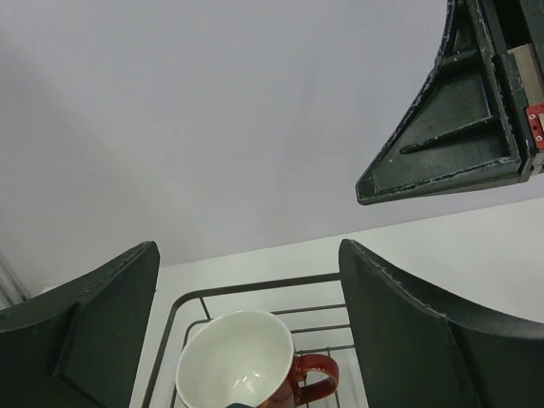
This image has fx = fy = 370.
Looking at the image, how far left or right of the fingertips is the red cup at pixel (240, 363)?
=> 6 mm to the left.
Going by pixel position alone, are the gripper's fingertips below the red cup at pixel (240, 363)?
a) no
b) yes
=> a) no
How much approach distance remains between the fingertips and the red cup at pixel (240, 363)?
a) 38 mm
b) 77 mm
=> a) 38 mm
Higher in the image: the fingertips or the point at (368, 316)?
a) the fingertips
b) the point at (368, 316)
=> a) the fingertips
